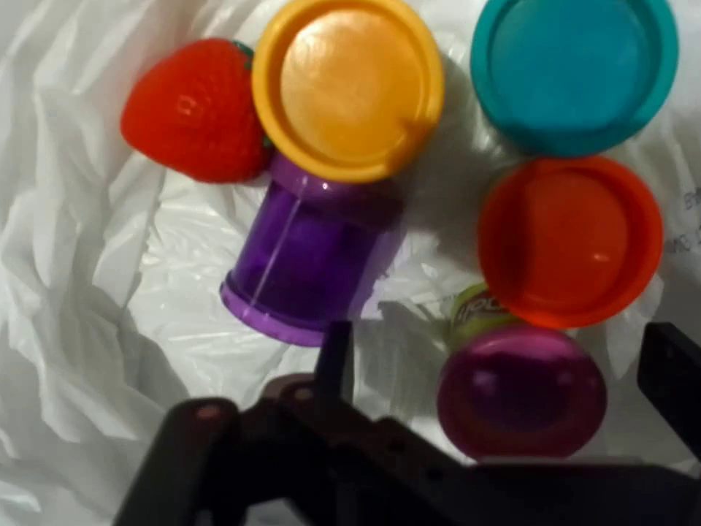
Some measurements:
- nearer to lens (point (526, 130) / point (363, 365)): Point (526, 130).
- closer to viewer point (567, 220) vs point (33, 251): Point (567, 220).
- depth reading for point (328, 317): 18.3 cm.
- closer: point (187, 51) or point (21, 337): Point (187, 51).
